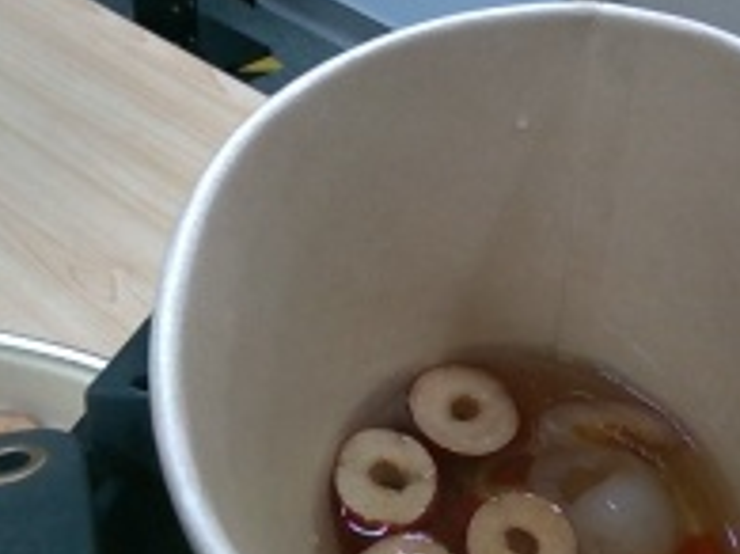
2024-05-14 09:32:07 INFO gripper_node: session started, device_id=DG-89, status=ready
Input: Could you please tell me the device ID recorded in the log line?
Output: DG-89
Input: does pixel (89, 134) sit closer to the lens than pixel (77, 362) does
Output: No
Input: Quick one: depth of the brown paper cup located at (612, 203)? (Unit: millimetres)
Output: Approx. 111 mm
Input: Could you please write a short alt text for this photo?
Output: A view into a paper cup with ring-shaped slices floating in a brownish liquid.
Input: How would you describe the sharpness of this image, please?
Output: Somewhat soft and blurry
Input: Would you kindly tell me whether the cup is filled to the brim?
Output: No, the liquid only covers the lower part of the cup.
